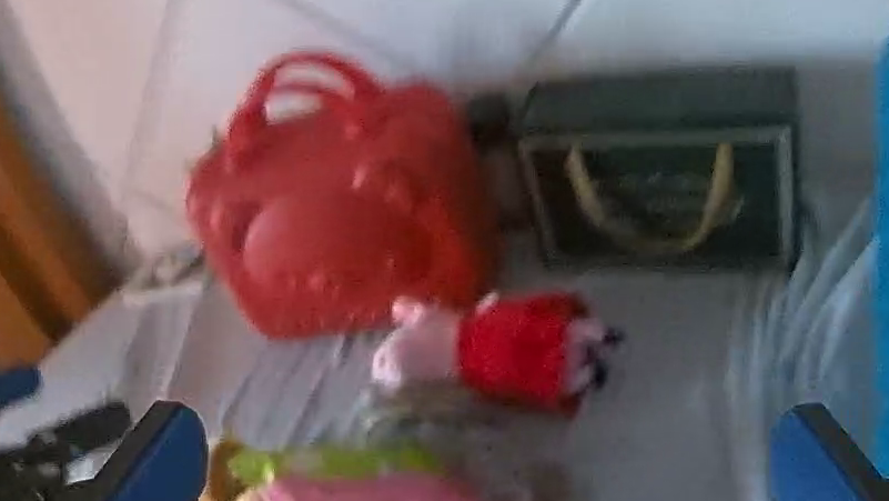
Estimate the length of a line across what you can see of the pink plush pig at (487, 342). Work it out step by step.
Real span: about 17.9 cm
Edges: (394, 330), (601, 358)
Span in the image = sqrt((601 - 394)^2 + (358 - 330)^2) = 209 px
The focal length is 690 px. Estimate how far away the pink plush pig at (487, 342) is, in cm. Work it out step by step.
Distance = focal length * real span / span in the image = 690 * 17.9 / 209 = 59.1 cm
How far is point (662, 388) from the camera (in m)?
0.56
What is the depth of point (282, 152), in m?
0.62
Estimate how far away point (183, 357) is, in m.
0.76
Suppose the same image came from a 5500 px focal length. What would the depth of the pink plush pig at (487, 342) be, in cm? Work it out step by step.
Distance = focal length * real span / span in the image = 5500 * 17.9 / 209 = 471.1 cm
